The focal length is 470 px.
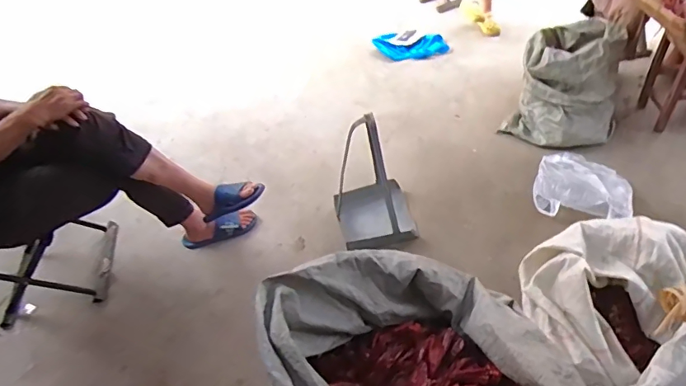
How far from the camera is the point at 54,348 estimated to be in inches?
62.24

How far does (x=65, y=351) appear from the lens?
61.98 inches

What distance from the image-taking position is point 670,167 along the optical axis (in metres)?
1.861

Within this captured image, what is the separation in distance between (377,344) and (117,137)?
982 mm

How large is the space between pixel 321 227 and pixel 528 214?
81.9 cm

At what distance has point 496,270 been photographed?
64.23 inches

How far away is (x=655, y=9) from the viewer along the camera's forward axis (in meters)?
1.699

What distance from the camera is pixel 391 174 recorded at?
6.709 ft

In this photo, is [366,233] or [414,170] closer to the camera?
[366,233]

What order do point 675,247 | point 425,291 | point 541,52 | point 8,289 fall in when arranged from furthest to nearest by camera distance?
point 541,52, point 8,289, point 675,247, point 425,291

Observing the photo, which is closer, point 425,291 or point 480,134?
point 425,291

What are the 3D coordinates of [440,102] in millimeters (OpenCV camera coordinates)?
(478, -432, 2226)

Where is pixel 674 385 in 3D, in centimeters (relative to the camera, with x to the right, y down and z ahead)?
(80.1, 46.6, 102.3)

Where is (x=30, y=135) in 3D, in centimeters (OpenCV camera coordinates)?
(-76.7, -14.0, 129.5)

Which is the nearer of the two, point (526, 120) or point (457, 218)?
point (457, 218)

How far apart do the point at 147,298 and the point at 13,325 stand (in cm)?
38.2

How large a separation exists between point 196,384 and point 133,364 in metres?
0.210

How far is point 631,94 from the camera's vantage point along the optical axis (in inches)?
85.89

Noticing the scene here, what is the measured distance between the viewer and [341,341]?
946 mm

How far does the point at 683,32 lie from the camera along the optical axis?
1.605 metres

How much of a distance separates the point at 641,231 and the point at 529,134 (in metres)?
0.905

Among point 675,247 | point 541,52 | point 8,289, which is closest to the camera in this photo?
point 675,247

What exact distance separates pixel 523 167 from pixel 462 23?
1.155 m
